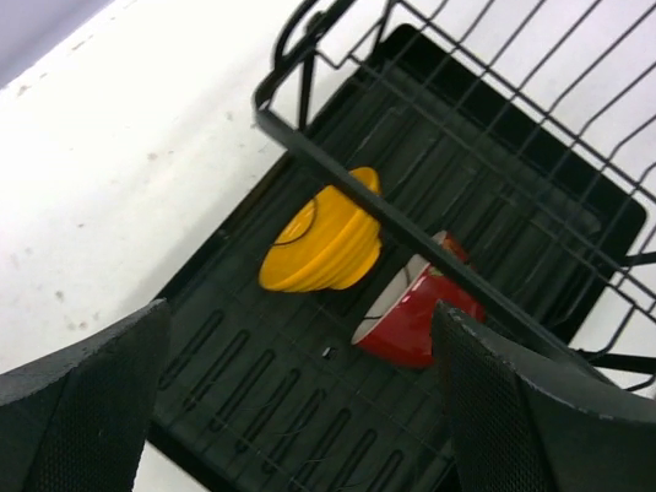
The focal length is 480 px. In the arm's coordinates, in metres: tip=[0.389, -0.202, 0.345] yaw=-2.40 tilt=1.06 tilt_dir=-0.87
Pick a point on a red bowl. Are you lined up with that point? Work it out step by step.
Red bowl: at (394, 331)
Going straight down, the gripper lands at: (284, 351)
Gap right in the picture ~ 0.076 m
Gap up in the picture ~ 0.012 m
Picture right, in the arm's axes = (cos(yaw), sin(yaw)) = (cos(-2.40), sin(-2.40)) = (-0.737, -0.675)
Picture up, in the arm's axes = (-sin(yaw), cos(yaw)) = (0.675, -0.737)
Move = gap right * picture right + gap up * picture up = 0.076 * (-0.737, -0.675) + 0.012 * (0.675, -0.737) = (-0.048, -0.060) m
Target = tip + move = (0.389, -0.202) + (-0.048, -0.060) = (0.341, -0.262) m
Distance to move = sqrt((-0.048)**2 + (-0.060)**2) = 0.077 m
Lined up (within 0.02 m)? 0.077 >= 0.02, so no
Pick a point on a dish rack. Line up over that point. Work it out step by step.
Dish rack: at (318, 438)
Going straight down, the gripper lands at: (284, 351)
Gap right in the picture ~ 0.032 m
Gap up in the picture ~ -0.078 m
Picture right, in the arm's axes = (cos(yaw), sin(yaw)) = (cos(-2.40), sin(-2.40)) = (-0.737, -0.675)
Picture up, in the arm's axes = (-sin(yaw), cos(yaw)) = (0.675, -0.737)
Move = gap right * picture right + gap up * picture up = 0.032 * (-0.737, -0.675) + (-0.078) * (0.675, -0.737) = (-0.076, 0.036) m
Target = tip + move = (0.389, -0.202) + (-0.076, 0.036) = (0.313, -0.166) m
Distance to move = sqrt((-0.076)**2 + 0.036**2) = 0.084 m
Lined up before the move (within 0.02 m)? 0.084 >= 0.02, so no
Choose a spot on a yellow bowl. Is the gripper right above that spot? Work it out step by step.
Yellow bowl: at (329, 246)
Going straight down, the gripper lands at: (284, 351)
Gap right in the picture ~ 0.028 m
Gap up in the picture ~ 0.069 m
Picture right, in the arm's axes = (cos(yaw), sin(yaw)) = (cos(-2.40), sin(-2.40)) = (-0.737, -0.675)
Picture up, in the arm's axes = (-sin(yaw), cos(yaw)) = (0.675, -0.737)
Move = gap right * picture right + gap up * picture up = 0.028 * (-0.737, -0.675) + 0.069 * (0.675, -0.737) = (0.026, -0.070) m
Target = tip + move = (0.389, -0.202) + (0.026, -0.070) = (0.415, -0.272) m
Distance to move = sqrt(0.026**2 + (-0.070)**2) = 0.075 m
Lined up (within 0.02 m)? 0.075 >= 0.02, so no
